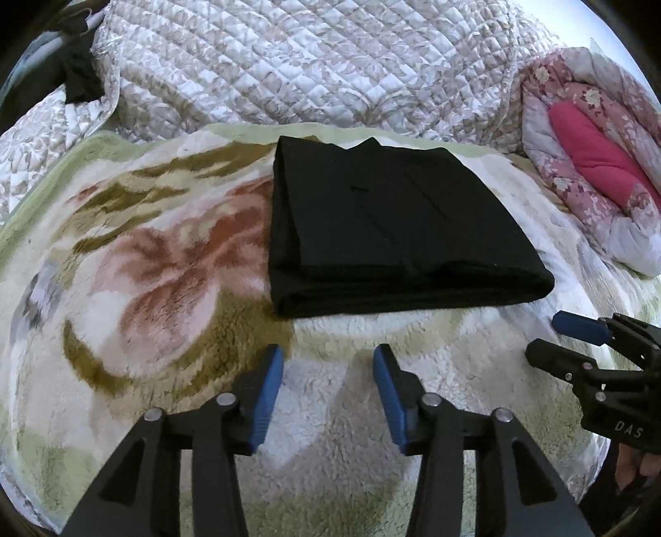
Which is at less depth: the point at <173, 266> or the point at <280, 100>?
the point at <173, 266>

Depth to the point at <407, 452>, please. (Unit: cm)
6.4 centimetres

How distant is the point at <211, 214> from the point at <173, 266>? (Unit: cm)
6.1 centimetres

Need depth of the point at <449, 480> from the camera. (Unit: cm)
4.3 centimetres

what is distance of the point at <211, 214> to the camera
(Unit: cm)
20.2 centimetres

